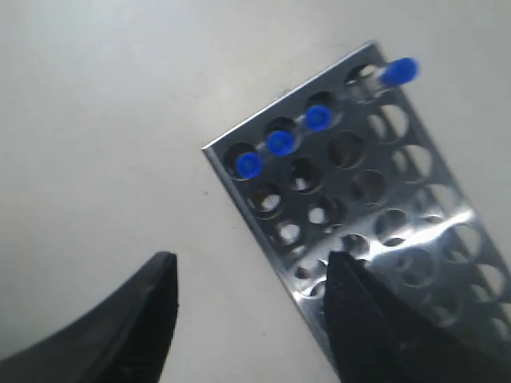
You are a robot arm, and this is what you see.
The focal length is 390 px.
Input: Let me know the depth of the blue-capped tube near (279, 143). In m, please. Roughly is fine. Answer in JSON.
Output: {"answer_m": 0.18}
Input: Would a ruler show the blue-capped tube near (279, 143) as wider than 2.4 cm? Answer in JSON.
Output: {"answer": false}
